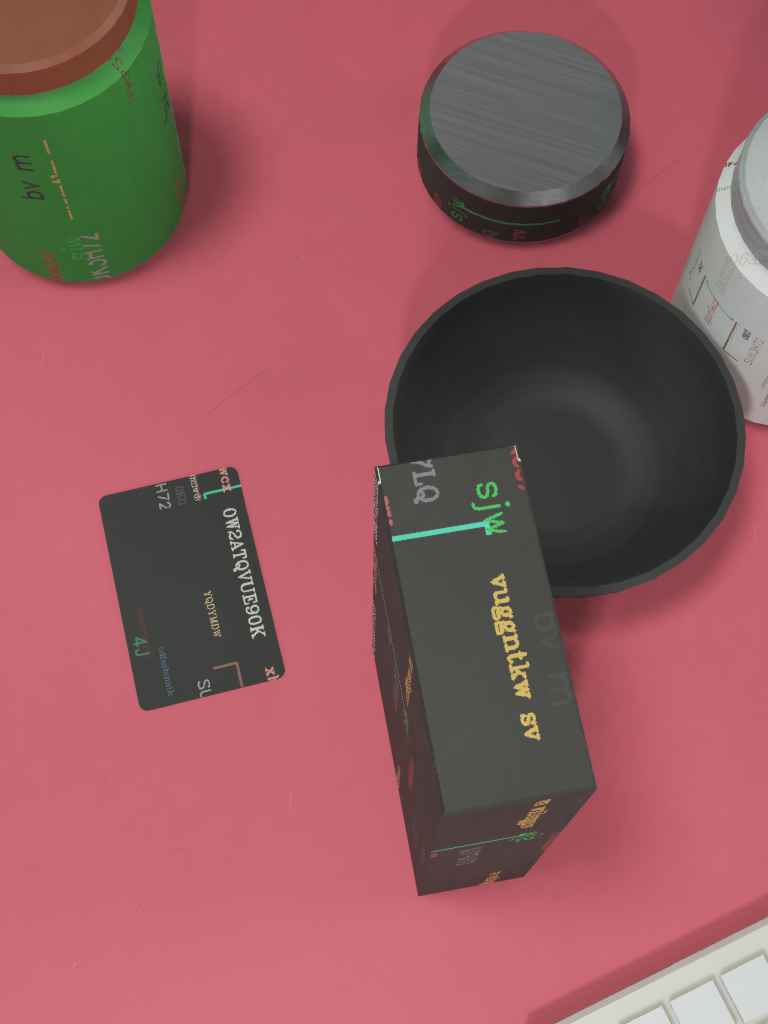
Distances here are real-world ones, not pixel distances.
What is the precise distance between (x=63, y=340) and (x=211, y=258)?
0.07 metres

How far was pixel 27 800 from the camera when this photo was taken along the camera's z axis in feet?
1.64

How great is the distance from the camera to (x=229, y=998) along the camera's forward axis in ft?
1.56

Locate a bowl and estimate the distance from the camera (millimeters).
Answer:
(580, 417), 552 millimeters

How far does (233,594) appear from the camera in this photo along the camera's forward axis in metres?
0.53

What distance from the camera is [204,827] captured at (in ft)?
1.63

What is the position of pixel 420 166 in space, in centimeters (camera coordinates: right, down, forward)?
(1.5, -14.3, 58.6)

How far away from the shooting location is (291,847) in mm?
495

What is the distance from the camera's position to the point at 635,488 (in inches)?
21.29

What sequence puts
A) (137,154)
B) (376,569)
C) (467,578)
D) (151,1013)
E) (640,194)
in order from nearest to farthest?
(467,578)
(376,569)
(151,1013)
(137,154)
(640,194)

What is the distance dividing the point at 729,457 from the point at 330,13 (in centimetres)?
27.6

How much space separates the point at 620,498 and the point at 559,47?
0.19m

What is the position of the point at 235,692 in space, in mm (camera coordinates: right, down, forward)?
(-54, 65, 515)

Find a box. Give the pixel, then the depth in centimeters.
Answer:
[472, 670], 34.4 centimeters

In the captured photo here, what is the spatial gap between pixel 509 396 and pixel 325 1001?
0.766 ft

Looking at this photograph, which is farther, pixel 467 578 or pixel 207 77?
pixel 207 77

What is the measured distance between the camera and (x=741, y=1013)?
461 millimetres

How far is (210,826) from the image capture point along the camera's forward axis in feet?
1.63

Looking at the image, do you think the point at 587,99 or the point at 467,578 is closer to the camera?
the point at 467,578
